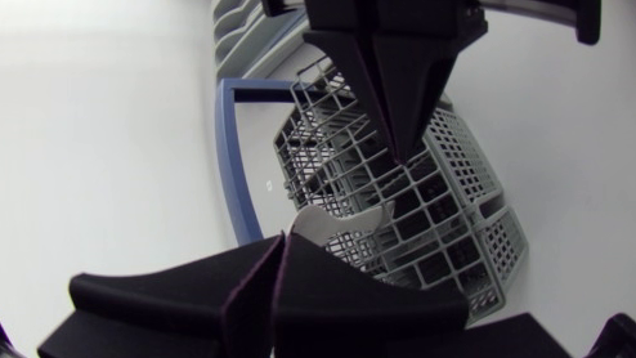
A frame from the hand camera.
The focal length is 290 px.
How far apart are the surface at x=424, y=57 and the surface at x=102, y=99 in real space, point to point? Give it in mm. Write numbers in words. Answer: Eight hundred forty millimetres
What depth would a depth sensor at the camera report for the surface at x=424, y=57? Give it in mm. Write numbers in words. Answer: Ninety-one millimetres
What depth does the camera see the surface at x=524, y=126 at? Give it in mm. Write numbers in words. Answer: Two hundred sixteen millimetres
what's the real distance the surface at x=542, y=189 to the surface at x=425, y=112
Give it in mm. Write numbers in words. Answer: One hundred eighty-one millimetres
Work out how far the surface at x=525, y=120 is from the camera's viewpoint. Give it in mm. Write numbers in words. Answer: Two hundred fourteen millimetres
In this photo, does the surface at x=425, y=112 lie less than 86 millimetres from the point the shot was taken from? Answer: No
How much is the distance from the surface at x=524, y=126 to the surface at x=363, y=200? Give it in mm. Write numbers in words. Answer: One hundred sixty-seven millimetres
